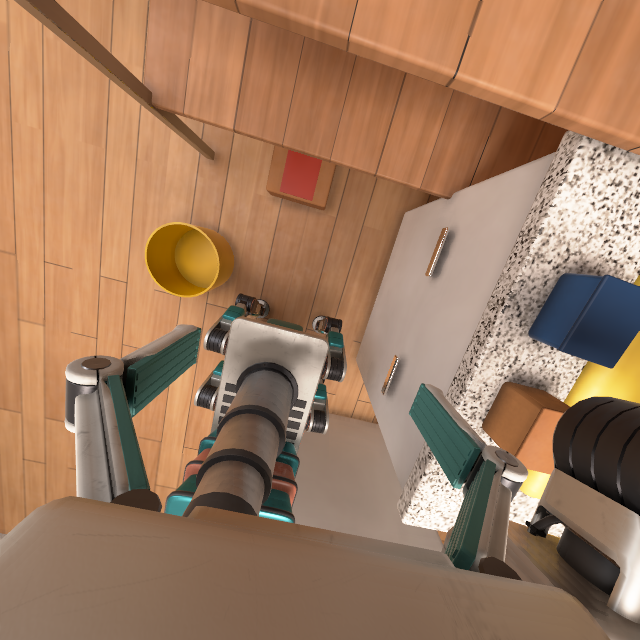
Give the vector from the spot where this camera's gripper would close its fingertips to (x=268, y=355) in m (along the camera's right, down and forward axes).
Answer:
(-0.151, 0.075, 0.622)

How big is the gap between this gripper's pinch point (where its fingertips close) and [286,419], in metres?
0.546

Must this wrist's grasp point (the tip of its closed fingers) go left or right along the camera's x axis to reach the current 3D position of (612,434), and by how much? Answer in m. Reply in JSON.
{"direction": "right", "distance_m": 0.240}

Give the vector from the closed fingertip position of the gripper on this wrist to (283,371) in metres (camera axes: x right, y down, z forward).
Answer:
(-0.106, 0.124, 0.625)

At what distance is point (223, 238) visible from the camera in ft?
3.933

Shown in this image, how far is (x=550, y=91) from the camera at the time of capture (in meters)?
0.329

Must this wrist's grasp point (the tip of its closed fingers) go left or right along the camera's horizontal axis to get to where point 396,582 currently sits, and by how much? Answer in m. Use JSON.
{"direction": "right", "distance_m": 0.018}

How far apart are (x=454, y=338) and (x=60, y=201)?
1.698 m

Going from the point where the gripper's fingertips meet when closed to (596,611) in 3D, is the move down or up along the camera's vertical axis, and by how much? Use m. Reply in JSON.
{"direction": "down", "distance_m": 0.155}

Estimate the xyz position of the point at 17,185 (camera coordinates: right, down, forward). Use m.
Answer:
(-1.351, -0.600, 1.153)

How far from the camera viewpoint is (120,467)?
0.065 m

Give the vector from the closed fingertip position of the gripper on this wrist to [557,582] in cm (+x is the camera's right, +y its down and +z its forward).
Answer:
(17.4, 15.1, 1.4)

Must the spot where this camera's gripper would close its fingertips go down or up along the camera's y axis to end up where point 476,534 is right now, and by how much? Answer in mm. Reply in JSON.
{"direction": "down", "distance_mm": 28}

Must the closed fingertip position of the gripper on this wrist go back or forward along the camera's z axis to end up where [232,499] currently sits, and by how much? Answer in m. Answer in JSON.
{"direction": "forward", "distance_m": 0.237}

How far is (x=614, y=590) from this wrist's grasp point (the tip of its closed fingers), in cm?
25.6

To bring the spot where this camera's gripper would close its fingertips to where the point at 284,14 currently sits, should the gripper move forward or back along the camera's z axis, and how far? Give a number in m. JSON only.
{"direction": "forward", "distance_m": 0.138}

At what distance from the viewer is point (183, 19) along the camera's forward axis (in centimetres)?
65.6

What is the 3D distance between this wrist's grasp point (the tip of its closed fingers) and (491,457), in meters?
0.102

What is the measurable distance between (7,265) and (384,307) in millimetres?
1804

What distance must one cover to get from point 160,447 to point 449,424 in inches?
73.59
